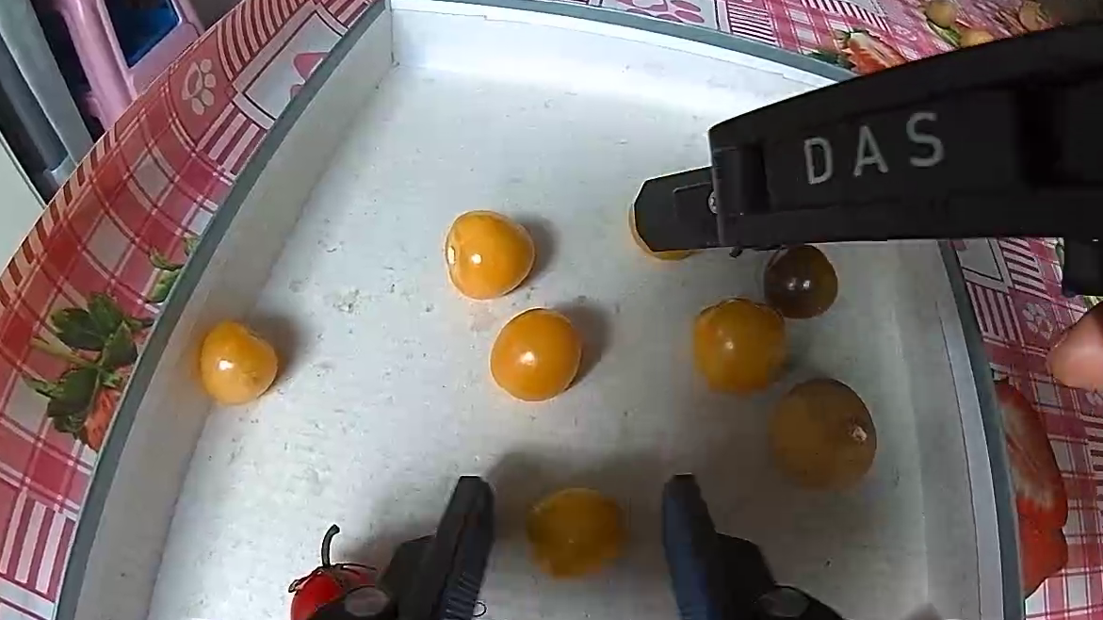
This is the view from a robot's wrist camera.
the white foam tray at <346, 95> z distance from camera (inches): 7.2
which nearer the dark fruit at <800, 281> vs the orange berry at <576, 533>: orange berry
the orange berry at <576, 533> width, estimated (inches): 0.8
